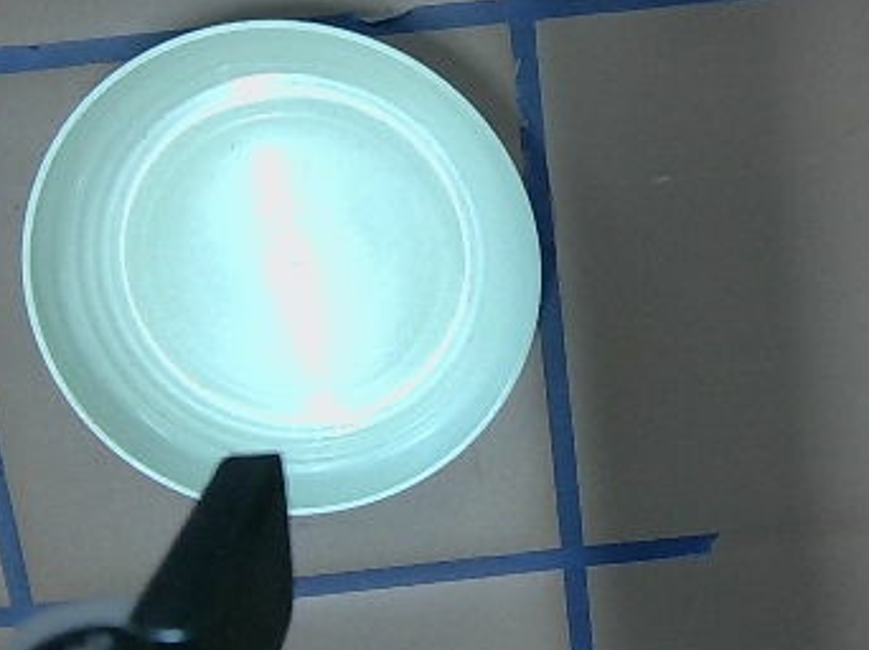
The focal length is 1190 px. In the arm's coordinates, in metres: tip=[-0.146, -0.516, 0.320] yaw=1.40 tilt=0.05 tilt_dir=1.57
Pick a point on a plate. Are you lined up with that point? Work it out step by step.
Plate: at (278, 232)
Spot straight below the gripper: (562, 136)
Gap right in the picture ≈ -0.114 m
Gap up in the picture ≈ -0.036 m
Picture right, in the arm's axes = (cos(yaw), sin(yaw)) = (cos(1.40), sin(1.40)) = (0.170, 0.985)
Picture up, in the arm's axes = (-sin(yaw), cos(yaw)) = (-0.985, 0.170)
Move = gap right × picture right + gap up × picture up = -0.114 × (0.170, 0.985) + (-0.036) × (-0.985, 0.170) = (0.016, -0.118) m
New position = tip + move = (-0.146, -0.516) + (0.016, -0.118) = (-0.130, -0.634) m
Length of the move = √(0.016² + (-0.118)²) = 0.119 m
Lined up (within 0.02 m)? 0.119 ≥ 0.02, so no
